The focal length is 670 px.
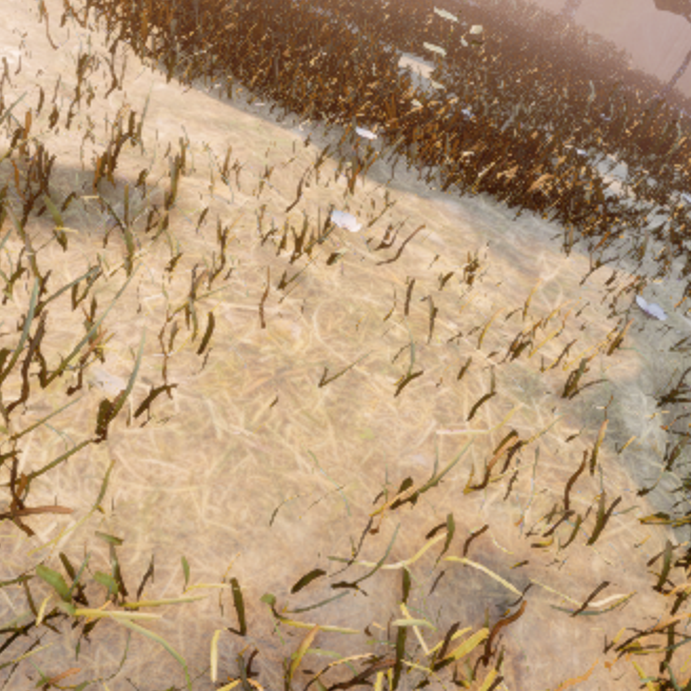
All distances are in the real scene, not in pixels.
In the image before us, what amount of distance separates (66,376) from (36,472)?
68 centimetres

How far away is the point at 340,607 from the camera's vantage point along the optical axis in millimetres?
2686

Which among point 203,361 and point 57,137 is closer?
point 203,361

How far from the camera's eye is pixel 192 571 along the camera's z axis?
254cm

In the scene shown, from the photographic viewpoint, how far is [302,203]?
4.97 metres

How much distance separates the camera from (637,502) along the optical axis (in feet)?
12.0

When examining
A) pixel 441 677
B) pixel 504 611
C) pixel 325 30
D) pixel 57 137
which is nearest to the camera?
pixel 441 677

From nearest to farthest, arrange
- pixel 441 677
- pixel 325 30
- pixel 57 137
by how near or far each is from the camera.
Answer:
pixel 441 677, pixel 57 137, pixel 325 30

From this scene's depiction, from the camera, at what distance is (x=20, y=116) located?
15.1 ft

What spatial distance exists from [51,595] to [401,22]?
42.2 feet

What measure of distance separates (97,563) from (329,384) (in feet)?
4.73

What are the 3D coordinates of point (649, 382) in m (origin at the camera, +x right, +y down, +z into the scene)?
(2.18, 0.25, 4.80)

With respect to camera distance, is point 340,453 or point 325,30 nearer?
point 340,453

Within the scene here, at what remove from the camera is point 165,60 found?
6.22 metres

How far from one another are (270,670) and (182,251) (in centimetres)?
246

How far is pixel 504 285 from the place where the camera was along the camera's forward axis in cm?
507

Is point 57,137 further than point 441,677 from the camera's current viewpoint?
Yes

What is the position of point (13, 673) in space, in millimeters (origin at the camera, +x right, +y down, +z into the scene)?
(-990, 968, 2140)

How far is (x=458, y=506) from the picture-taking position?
3224mm

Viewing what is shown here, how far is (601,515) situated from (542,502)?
34 centimetres

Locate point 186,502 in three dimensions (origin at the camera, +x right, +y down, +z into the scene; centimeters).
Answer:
(-62, 60, 272)

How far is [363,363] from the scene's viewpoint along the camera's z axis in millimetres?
3740

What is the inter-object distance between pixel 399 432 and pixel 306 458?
1.83 ft
